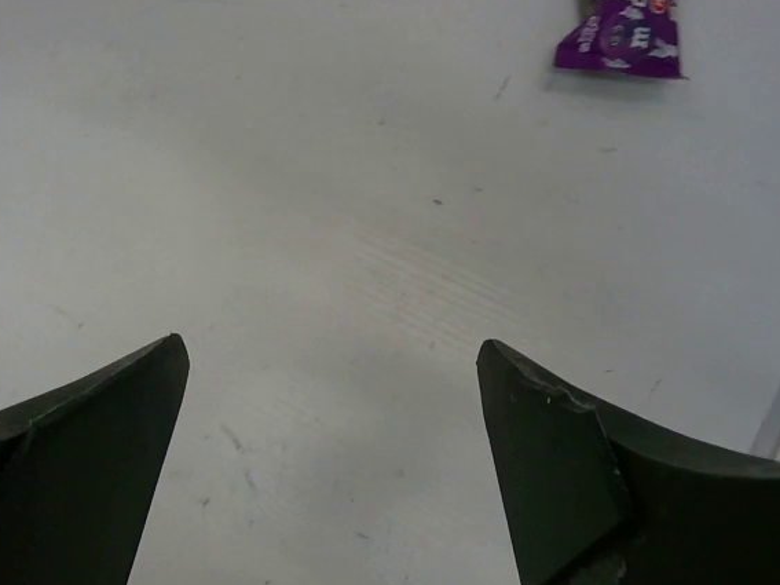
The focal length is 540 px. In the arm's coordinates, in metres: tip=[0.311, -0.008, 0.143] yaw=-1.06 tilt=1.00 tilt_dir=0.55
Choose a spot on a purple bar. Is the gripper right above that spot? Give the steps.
Purple bar: at (632, 13)
Going straight down, the gripper lands at: (358, 349)
Gap right in the image: about 0.130 m
Gap up in the image: about 0.159 m
Image right, in the arm's axes = (cos(yaw), sin(yaw)) = (cos(-1.06), sin(-1.06)) = (0.489, -0.872)
Image up, in the arm's axes = (-sin(yaw), cos(yaw)) = (0.872, 0.489)
Move = gap right * image right + gap up * image up = 0.130 * (0.489, -0.872) + 0.159 * (0.872, 0.489) = (0.202, -0.036) m
Target = tip + move = (0.311, -0.008) + (0.202, -0.036) = (0.513, -0.044) m
Length of the move = sqrt(0.202^2 + (-0.036)^2) = 0.205 m
Lined up (within 0.02 m)? 0.205 >= 0.02, so no
